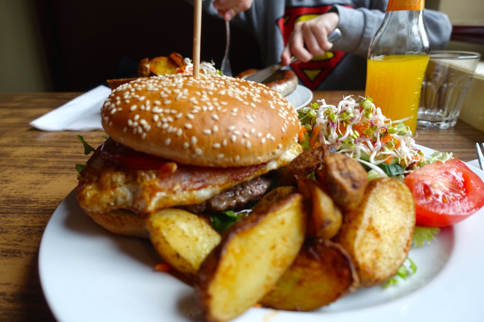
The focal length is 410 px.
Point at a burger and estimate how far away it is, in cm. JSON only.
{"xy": [186, 149], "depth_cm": 22.4}
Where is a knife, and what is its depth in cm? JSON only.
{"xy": [280, 65], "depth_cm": 54.1}
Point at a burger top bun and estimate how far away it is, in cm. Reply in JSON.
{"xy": [201, 120], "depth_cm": 22.7}
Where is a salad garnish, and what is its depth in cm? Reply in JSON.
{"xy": [361, 135], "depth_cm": 31.6}
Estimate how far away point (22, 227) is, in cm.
25.8
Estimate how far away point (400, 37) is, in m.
0.388
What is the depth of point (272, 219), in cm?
19.3
